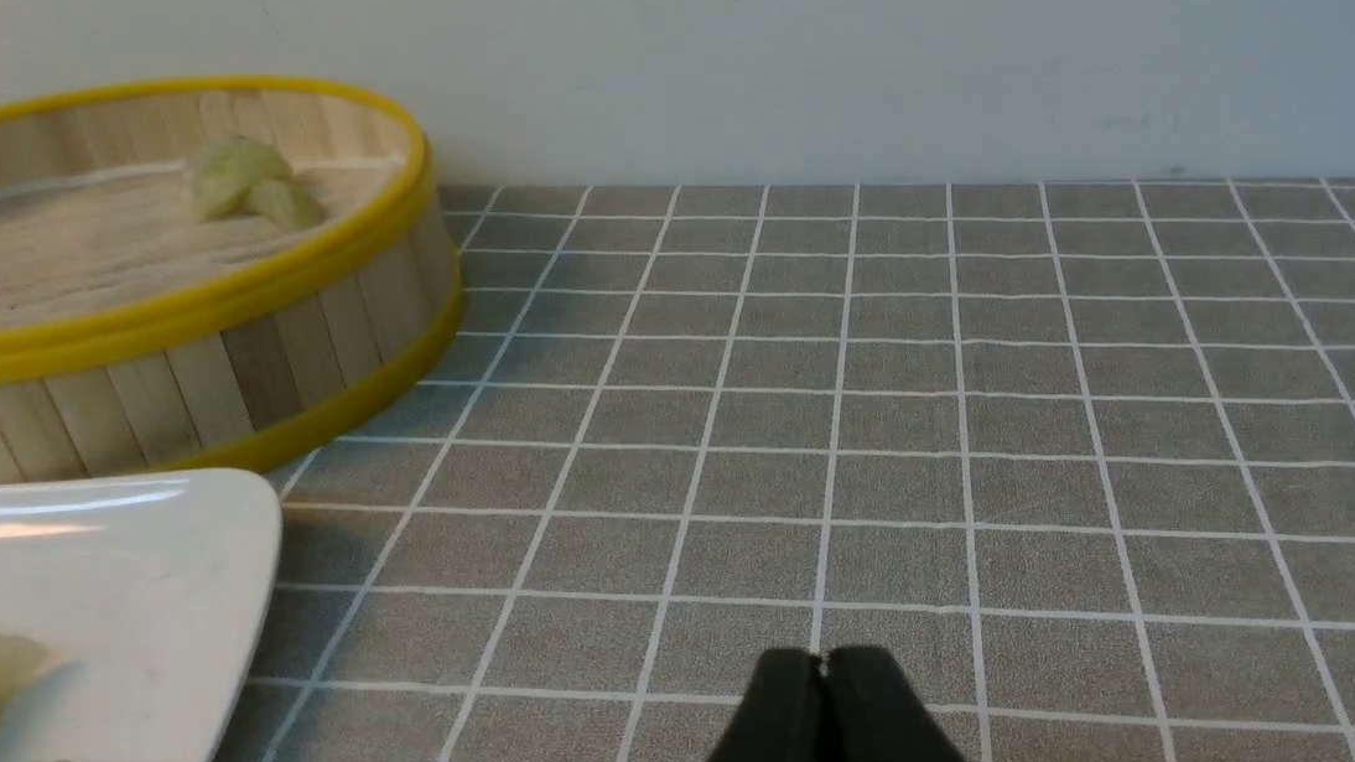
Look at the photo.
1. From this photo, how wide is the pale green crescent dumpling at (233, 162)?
0.045 m.
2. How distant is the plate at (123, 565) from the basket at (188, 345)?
0.076 m.
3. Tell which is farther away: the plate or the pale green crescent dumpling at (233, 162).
The pale green crescent dumpling.
